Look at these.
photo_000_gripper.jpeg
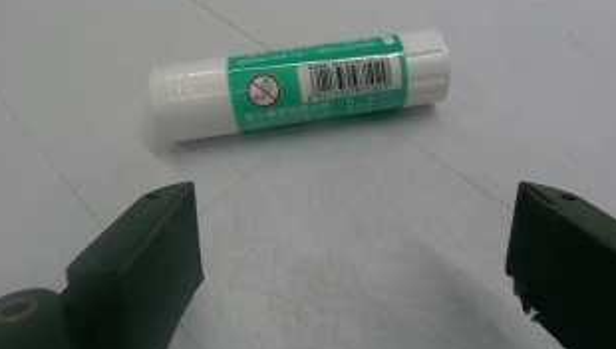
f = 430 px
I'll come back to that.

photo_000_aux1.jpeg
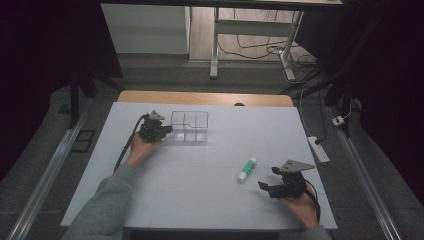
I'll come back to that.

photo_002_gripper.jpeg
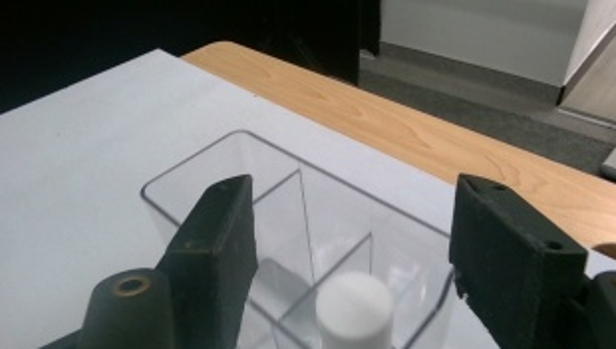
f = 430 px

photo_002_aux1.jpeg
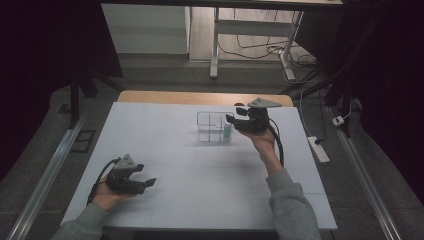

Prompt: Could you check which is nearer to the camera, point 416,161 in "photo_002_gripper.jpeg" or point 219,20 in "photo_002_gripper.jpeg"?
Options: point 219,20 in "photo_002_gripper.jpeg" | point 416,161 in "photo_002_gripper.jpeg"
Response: point 416,161 in "photo_002_gripper.jpeg"

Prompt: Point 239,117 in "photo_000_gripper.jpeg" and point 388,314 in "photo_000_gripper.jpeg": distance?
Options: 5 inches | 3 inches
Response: 3 inches

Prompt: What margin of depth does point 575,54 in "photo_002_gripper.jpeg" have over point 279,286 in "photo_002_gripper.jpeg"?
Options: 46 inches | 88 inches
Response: 46 inches

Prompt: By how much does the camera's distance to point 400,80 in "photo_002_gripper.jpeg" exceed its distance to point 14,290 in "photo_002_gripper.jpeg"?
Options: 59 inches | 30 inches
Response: 59 inches

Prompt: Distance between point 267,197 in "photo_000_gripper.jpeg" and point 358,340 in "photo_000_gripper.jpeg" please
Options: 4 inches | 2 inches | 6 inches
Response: 2 inches

